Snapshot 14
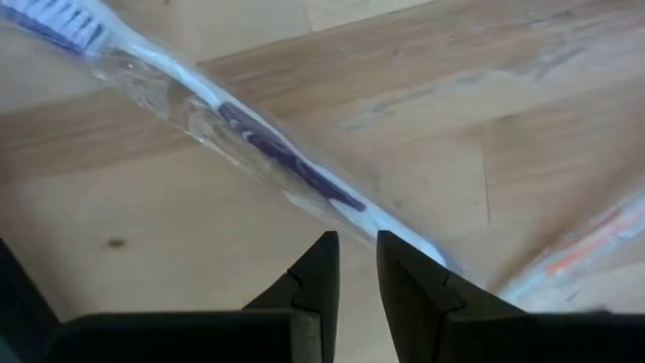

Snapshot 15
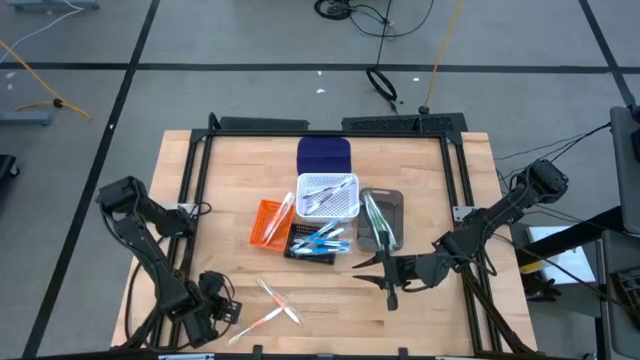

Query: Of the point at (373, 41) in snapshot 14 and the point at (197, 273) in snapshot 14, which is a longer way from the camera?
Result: point at (197, 273) in snapshot 14
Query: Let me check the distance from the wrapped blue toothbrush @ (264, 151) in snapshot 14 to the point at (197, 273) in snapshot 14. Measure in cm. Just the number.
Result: 6.1
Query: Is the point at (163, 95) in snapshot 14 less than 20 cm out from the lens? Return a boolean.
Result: true
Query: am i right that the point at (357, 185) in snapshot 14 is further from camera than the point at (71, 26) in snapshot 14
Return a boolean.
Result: true
